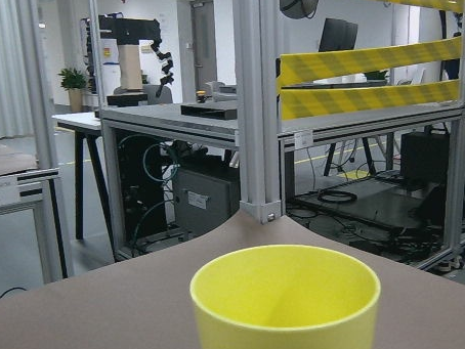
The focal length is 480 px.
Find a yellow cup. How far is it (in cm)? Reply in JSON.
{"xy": [286, 311], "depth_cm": 23.7}
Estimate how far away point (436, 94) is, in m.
2.02
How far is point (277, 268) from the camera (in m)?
0.23
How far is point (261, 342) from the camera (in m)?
0.16
